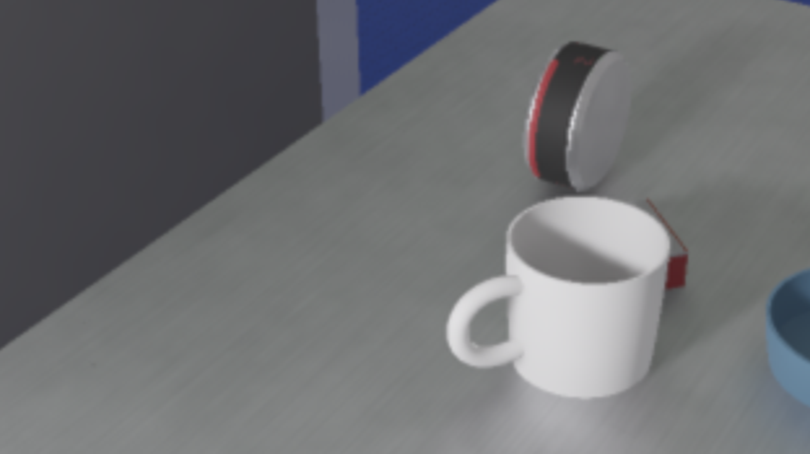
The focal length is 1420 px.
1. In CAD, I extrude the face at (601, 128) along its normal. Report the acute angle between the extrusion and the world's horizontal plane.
0°
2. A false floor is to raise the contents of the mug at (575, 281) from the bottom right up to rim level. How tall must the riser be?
67 mm
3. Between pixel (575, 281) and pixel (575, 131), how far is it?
103 mm
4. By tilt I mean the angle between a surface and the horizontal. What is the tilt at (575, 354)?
87°
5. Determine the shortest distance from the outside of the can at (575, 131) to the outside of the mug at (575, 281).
92 mm
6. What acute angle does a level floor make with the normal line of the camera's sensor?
33°
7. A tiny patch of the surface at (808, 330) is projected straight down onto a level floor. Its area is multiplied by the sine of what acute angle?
90°
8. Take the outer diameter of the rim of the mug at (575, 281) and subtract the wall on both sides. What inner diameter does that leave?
76 mm
